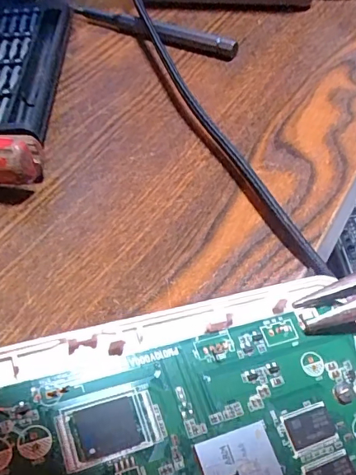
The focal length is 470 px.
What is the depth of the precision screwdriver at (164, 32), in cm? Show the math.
Edge pixels: (72, 9), (237, 52)
Real size across the line of sight ~ 11.7 cm
Apparent size = sqrt((237 - 72)**2 + (52 - 9)**2) = 171 px
Distance from the camera = focal length * real size / apparent size = 470 * 11.7 / 171 = 32.2 cm
